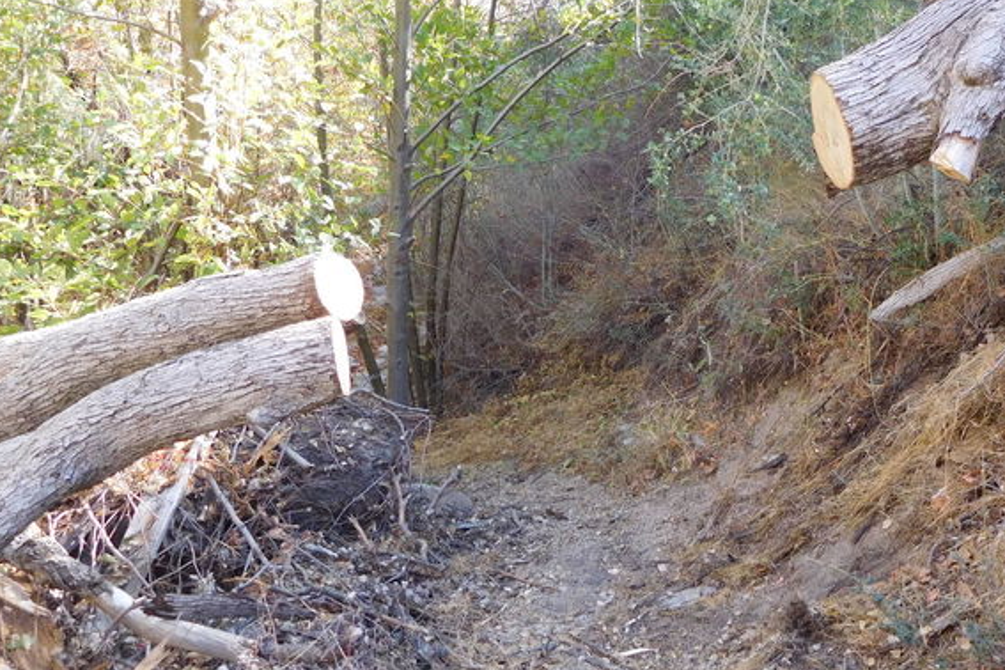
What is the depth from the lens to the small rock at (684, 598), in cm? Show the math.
Opposite edges: (660, 606), (716, 589)
Physical size across the view ≈ 28.3 cm
Apparent size = √((716 − 660)² + (606 − 589)²) = 59 px
Focal length ≈ 1040 px
Distance = focal length × physical size / apparent size = 1040 × 28.3 / 59 = 498.8 cm
